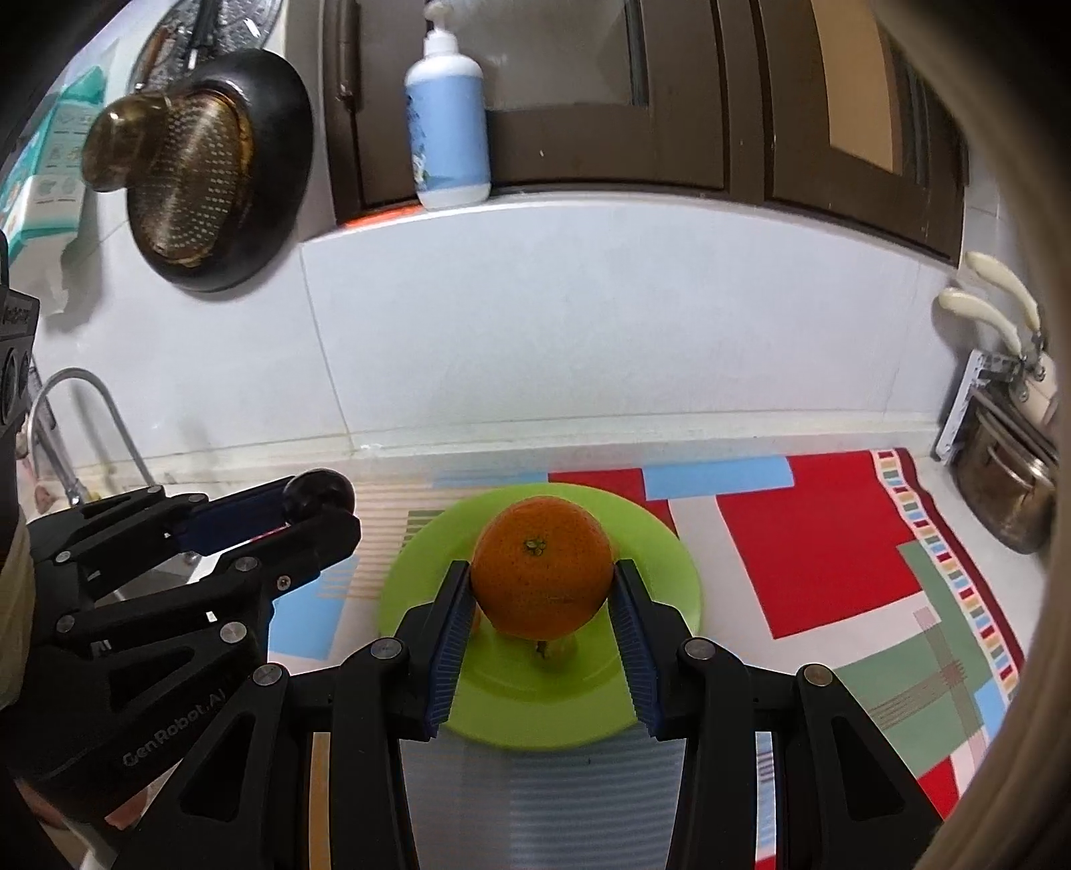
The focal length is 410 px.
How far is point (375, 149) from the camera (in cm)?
26.9
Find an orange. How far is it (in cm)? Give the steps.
Position in the image: (544, 557)
Edges: (482, 611), (601, 526)
Apparent size = √((601 - 482)² + (611 - 526)²) = 146 px
True size ≈ 4.1 cm
Depth = focal length · true size / apparent size = 410 · 4.1 / 146 = 11.5 cm
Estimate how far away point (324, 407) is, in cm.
35.2
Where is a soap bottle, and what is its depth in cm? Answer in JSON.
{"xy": [455, 116], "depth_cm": 21.7}
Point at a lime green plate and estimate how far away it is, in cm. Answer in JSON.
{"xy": [515, 699], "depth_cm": 21.6}
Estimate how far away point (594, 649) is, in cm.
24.6
